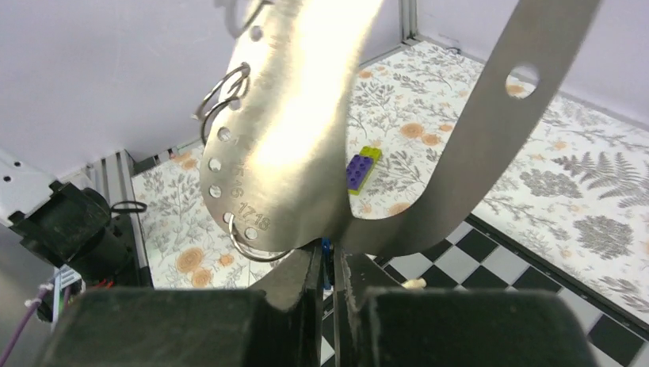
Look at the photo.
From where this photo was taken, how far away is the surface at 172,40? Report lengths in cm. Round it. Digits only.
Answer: 64
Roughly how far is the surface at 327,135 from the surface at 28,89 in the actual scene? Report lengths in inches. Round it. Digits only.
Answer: 27
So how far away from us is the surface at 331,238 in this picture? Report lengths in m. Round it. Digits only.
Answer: 0.12
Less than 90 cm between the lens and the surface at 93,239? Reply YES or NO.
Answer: YES
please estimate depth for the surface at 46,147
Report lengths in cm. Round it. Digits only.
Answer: 65
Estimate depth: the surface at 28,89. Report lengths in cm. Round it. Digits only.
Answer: 58
